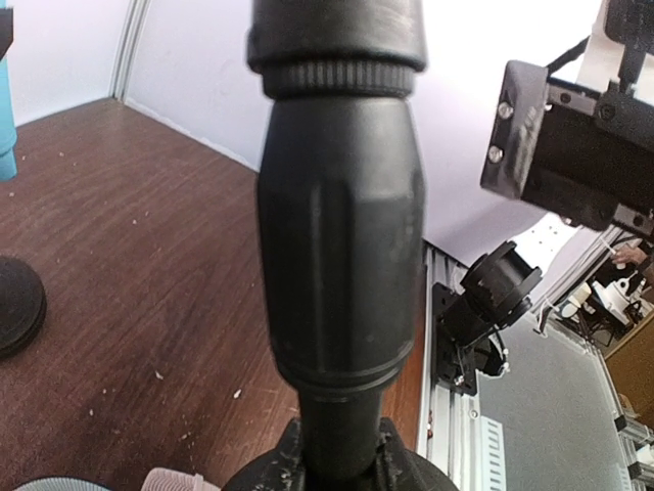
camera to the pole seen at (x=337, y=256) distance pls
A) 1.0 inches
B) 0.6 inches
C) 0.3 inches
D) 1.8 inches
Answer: D
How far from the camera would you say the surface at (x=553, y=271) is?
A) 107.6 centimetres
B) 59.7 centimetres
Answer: B
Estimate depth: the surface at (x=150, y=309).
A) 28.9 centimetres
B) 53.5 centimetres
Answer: A
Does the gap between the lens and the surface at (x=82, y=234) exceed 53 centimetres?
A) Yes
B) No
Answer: B
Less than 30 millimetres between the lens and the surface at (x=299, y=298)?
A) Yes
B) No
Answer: B
